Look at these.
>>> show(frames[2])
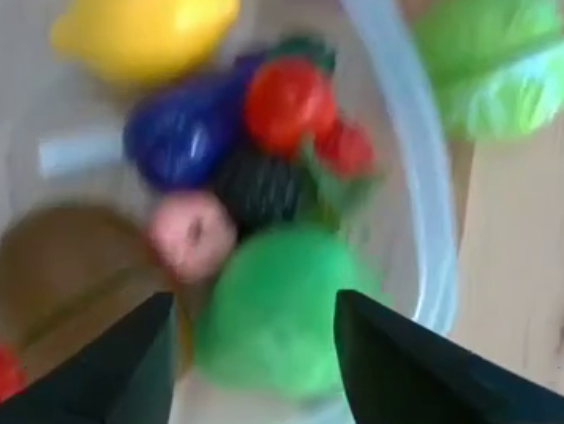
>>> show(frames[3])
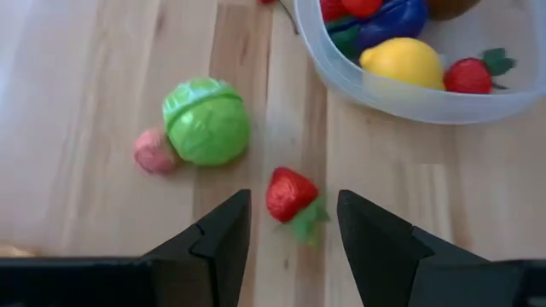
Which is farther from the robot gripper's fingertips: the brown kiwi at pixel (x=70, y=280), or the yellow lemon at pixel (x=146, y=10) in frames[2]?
yellow lemon
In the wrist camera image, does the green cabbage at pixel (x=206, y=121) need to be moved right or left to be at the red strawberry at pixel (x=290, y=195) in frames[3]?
right
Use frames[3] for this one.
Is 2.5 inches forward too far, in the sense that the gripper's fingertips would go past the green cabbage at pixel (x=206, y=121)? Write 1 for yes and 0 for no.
1
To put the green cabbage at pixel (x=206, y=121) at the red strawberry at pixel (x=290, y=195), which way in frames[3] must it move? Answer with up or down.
down
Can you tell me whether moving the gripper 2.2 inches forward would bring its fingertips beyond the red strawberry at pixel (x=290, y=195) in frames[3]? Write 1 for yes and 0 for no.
1
